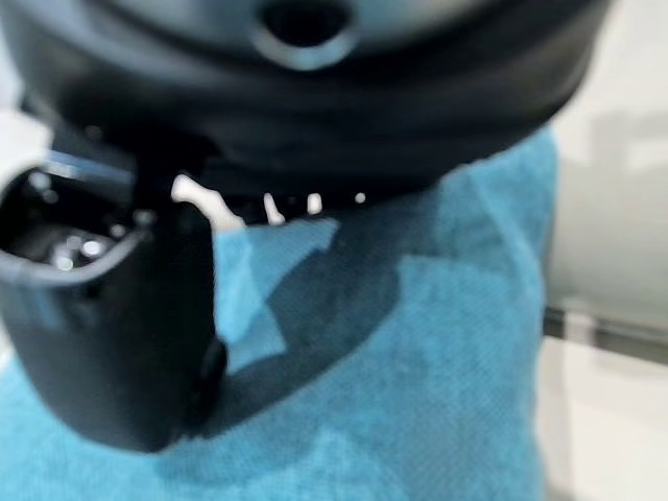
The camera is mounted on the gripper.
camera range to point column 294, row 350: 10.1 cm.
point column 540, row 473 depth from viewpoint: 8.5 cm.
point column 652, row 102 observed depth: 11.0 cm.
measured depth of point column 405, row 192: 9.8 cm.
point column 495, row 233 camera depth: 10.4 cm.
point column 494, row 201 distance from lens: 11.2 cm.
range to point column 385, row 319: 10.2 cm.
